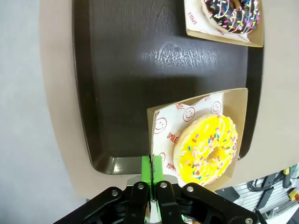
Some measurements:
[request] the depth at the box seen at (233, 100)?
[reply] 199 mm.
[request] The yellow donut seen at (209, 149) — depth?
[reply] 184 mm.
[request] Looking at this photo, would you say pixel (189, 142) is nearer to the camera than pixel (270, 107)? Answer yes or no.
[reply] Yes.
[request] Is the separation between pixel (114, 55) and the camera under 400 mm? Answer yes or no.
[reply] Yes.
